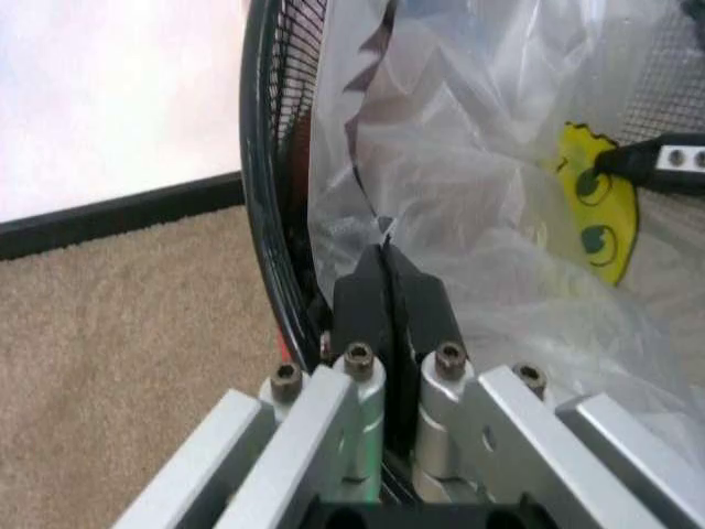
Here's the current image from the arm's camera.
farther one between the surface at x=318, y=429 and the surface at x=73, y=27:
the surface at x=73, y=27
the surface at x=93, y=252 depth (from camera):
506 mm
the surface at x=114, y=252 depth:
509 mm
